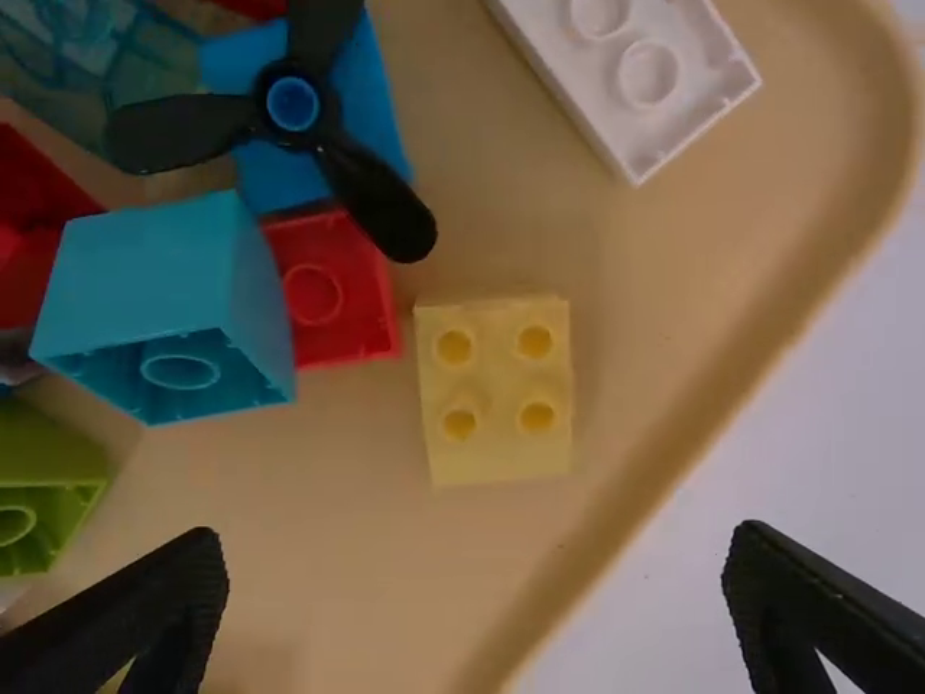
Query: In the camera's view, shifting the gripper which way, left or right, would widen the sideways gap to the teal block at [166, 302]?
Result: right
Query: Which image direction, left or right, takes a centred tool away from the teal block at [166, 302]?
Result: right
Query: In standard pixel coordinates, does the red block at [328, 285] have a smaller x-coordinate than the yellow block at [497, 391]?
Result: yes
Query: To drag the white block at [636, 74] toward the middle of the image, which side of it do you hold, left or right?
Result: left
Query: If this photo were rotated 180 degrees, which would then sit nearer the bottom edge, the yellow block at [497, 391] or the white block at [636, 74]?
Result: the white block
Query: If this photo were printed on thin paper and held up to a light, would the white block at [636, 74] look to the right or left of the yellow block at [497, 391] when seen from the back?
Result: left
